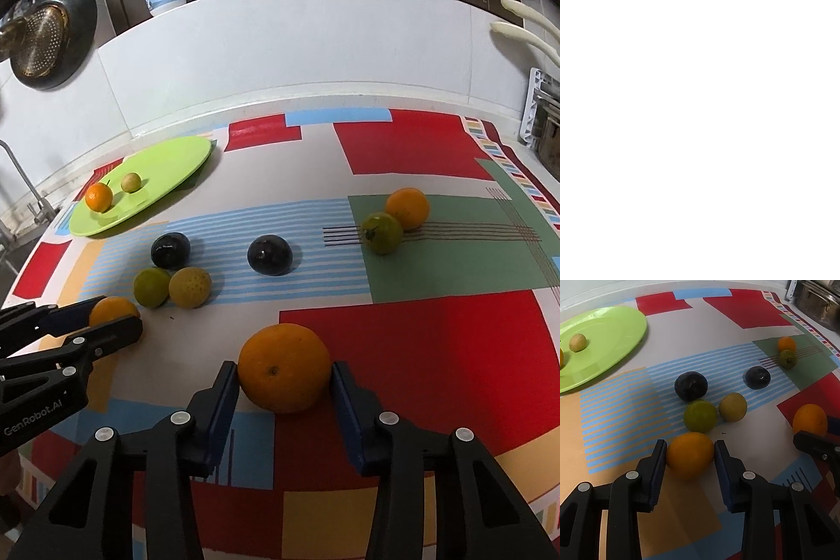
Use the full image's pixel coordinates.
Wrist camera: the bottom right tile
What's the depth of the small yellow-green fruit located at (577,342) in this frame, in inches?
7.1 inches
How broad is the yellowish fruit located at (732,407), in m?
0.026 metres
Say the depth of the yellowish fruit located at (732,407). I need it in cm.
13.6 centimetres
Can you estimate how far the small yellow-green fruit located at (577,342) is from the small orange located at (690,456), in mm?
213 millimetres
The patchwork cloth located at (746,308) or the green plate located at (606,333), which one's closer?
the green plate
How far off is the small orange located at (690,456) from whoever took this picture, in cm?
9.8 centimetres
